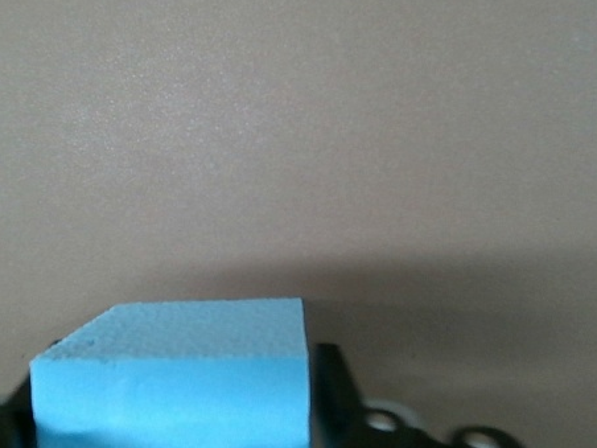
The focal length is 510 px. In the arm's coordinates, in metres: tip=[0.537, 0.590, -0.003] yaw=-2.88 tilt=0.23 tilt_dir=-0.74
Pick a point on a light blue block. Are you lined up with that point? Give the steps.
Light blue block: at (165, 395)
Going straight down, the gripper lands at: (200, 362)
Offset right in the image ≈ 0.004 m
Offset up in the image ≈ 0.012 m, ignoring height (the point only appears below the landing spot because of the viewpoint)
Image right, in the arm's axes = (cos(yaw), sin(yaw)) = (cos(-2.88), sin(-2.88)) = (-0.966, -0.259)
Image up, in the arm's axes = (-sin(yaw), cos(yaw)) = (0.259, -0.966)
Move = offset right * image right + offset up * image up = 0.004 * (-0.966, -0.259) + 0.012 * (0.259, -0.966) = (-0.001, -0.013) m
Goal = tip + move = (0.537, 0.590) + (-0.001, -0.013) = (0.536, 0.577) m
Length of the move = sqrt((-0.001)^2 + (-0.013)^2) = 0.013 m
Lined up (within 0.02 m)? 0.013 < 0.02, so yes
